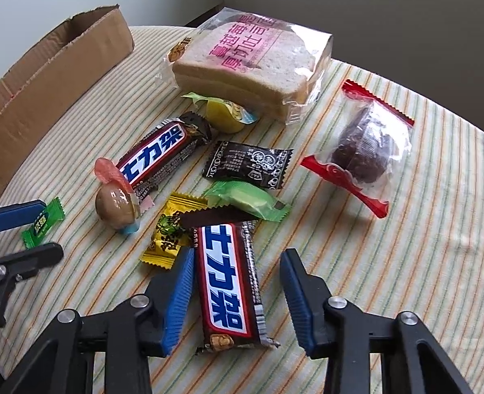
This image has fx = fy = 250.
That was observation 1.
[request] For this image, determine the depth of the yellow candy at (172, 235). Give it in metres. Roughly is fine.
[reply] 0.13 metres
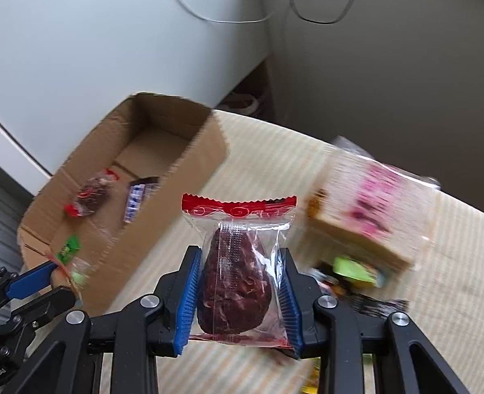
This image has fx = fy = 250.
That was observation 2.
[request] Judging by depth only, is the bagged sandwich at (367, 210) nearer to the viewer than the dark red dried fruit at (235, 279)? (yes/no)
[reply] No
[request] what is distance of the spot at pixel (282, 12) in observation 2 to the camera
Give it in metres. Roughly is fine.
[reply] 0.49 metres
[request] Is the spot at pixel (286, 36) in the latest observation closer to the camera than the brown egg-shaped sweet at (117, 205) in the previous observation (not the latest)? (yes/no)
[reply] No
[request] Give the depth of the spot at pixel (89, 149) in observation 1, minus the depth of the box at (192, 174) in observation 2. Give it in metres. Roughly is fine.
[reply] -0.06 metres
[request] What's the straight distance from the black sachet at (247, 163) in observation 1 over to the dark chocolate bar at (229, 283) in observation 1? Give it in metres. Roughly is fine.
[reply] 0.07 metres
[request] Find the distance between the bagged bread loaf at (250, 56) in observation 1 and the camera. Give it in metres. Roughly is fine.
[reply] 0.15 metres
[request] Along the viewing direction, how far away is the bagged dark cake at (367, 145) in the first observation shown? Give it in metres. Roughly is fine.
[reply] 0.11 metres
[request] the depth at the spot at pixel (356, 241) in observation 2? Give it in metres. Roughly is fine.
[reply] 0.18 metres
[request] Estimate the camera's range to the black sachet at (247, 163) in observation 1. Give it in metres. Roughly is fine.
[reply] 0.14 metres
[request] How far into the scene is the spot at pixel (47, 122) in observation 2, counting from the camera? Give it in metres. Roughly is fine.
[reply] 0.26 metres
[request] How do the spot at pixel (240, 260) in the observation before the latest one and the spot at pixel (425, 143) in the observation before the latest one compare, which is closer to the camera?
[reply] The spot at pixel (240, 260) in the observation before the latest one
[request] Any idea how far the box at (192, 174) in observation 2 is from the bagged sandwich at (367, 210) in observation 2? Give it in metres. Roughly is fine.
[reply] 0.16 metres
